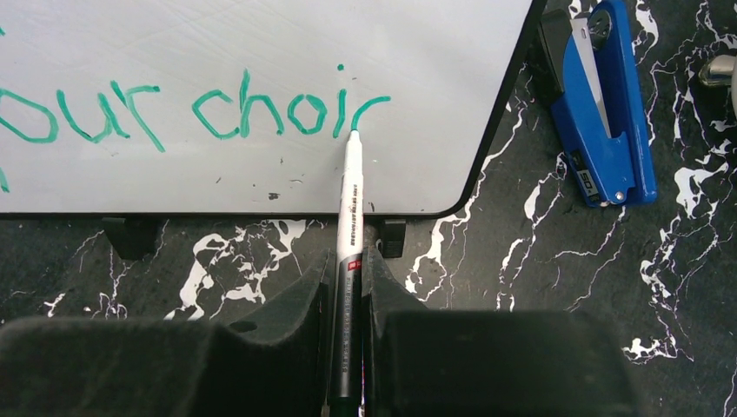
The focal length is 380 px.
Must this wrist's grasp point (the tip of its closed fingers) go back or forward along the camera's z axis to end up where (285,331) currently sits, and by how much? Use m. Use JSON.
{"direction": "back", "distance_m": 0.075}

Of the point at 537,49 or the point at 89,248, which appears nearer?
the point at 89,248

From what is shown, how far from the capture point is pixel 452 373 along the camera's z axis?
0.030 m

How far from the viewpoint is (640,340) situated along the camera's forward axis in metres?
0.266

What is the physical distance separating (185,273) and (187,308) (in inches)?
0.89

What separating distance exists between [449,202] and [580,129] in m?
0.113

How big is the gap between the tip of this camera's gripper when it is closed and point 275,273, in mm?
114

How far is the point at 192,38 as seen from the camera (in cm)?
14.8

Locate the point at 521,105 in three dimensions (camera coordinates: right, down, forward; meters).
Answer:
(0.114, -0.081, 0.283)

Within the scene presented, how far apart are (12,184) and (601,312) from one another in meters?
0.371

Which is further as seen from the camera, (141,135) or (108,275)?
(108,275)

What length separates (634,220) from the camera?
0.279 meters

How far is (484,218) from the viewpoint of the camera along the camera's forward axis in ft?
0.876

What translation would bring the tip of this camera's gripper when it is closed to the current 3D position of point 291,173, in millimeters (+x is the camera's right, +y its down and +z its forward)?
(-34, -39, 55)

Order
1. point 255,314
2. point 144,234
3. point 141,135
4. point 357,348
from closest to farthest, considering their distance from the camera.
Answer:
point 255,314 < point 357,348 < point 141,135 < point 144,234

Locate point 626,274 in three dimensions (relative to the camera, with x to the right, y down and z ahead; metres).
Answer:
(0.187, 0.045, 0.272)

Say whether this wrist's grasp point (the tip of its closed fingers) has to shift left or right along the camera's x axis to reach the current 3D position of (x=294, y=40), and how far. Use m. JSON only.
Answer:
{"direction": "left", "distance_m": 0.022}

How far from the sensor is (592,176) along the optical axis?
0.848ft

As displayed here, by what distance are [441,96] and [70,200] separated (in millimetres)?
208

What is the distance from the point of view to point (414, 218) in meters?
0.262

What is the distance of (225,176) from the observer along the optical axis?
20.4 cm

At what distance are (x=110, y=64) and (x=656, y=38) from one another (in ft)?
1.256

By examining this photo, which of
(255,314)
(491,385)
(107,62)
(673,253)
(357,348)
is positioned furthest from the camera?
(673,253)

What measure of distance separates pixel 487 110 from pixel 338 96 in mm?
72

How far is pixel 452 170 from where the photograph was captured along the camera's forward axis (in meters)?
0.209

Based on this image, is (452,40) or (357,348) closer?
(357,348)

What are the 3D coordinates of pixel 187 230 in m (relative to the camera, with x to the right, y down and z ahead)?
(-0.119, 0.012, 0.245)
